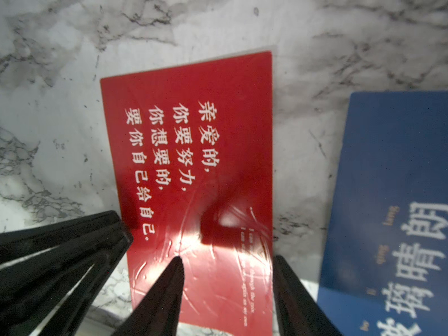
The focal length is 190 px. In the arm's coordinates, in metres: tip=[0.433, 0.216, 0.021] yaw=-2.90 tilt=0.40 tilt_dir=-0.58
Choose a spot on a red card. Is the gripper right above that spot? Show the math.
Red card: at (189, 116)
Where the gripper would land: (233, 259)
Offset right in the picture ≈ -0.024 m
Offset up in the picture ≈ 0.072 m
Picture right, in the arm's axes = (cos(yaw), sin(yaw)) = (cos(-2.90), sin(-2.90)) = (-0.971, -0.239)
Picture up, in the arm's axes = (-sin(yaw), cos(yaw)) = (0.239, -0.971)
Move = offset right × picture right + offset up × picture up = -0.024 × (-0.971, -0.239) + 0.072 × (0.239, -0.971) = (0.041, -0.064) m
Goal = tip + move = (0.433, 0.216) + (0.041, -0.064) = (0.474, 0.152) m
Distance to move = √(0.041² + (-0.064)²) = 0.076 m
Lined up (within 0.02 m)? 0.076 ≥ 0.02, so no
